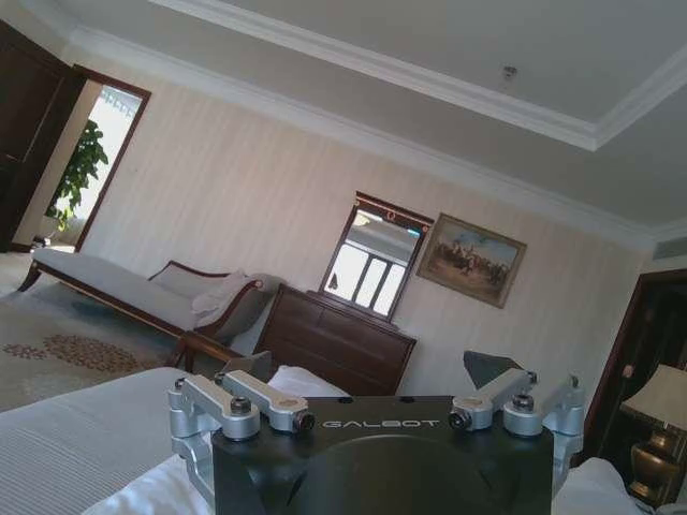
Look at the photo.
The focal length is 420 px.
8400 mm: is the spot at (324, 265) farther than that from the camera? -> No.
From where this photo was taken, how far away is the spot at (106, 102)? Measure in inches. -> 173.3 in.
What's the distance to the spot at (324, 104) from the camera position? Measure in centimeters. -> 376.2 cm.
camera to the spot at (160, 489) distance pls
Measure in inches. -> 27.4 in.
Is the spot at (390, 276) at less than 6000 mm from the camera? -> Yes.
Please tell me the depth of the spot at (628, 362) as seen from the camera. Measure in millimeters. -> 3374 mm.
